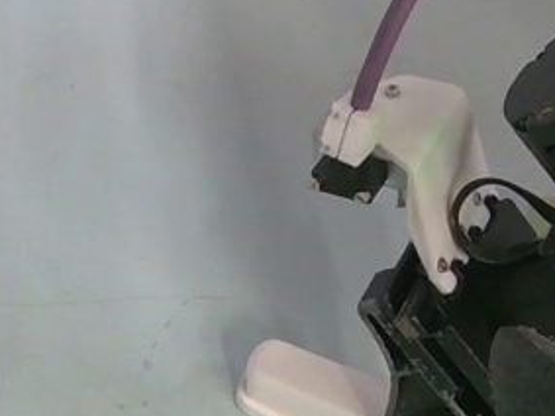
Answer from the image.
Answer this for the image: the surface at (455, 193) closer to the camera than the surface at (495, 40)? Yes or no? Yes
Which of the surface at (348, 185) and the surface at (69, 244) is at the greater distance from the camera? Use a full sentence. Checking the surface at (348, 185) against the surface at (69, 244), the farther from the camera turns out to be the surface at (69, 244).
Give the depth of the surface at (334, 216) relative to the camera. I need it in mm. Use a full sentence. The photo places the surface at (334, 216) at a depth of 552 millimeters.
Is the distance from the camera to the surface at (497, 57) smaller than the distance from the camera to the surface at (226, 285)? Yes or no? No
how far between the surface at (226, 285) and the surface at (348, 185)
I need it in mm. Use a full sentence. The segment joining the surface at (226, 285) and the surface at (348, 185) has a length of 202 millimeters.
